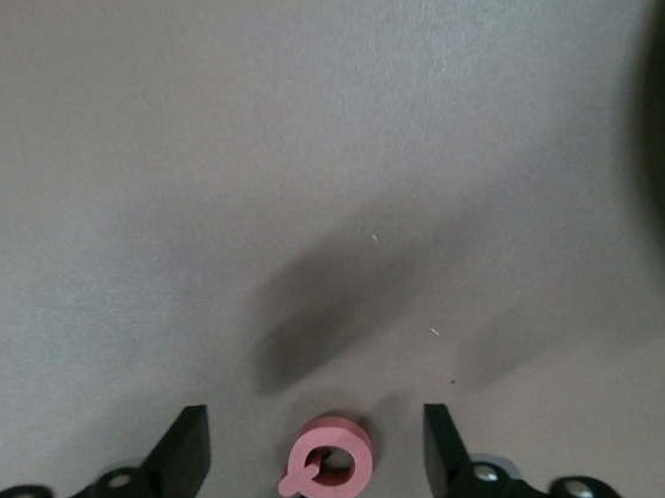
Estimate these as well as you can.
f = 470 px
| camera-to-pink letter at 330,455 distance | 185 mm |
| viewer distance to the surface at 157,114 | 161 mm |
| the surface at 428,249 z distance from camera | 167 mm |
| which nearer the surface at 204,487 or the surface at 657,284 | the surface at 657,284 |
| range to the surface at 543,370 | 173 mm |
| lens-to-surface at 342,366 distance | 176 mm |
